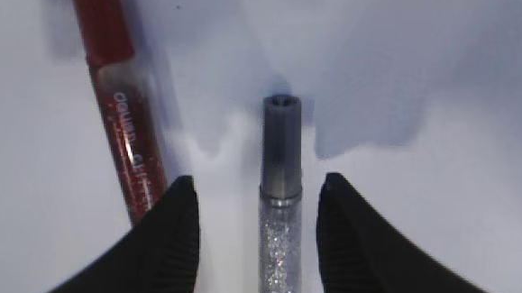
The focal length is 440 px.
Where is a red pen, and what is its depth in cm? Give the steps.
Pixel: (114, 70)
Opposite edges: (95, 90), (140, 77)
Apparent span = √((140 − 95)² + (90 − 77)²) = 47 px
True span ≈ 1.3 cm
Distance = focal length × true span ÷ apparent span = 440 × 1.3 ÷ 47 = 12.2 cm
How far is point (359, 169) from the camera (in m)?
0.14
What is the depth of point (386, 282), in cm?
7.1
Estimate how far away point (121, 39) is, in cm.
13.0
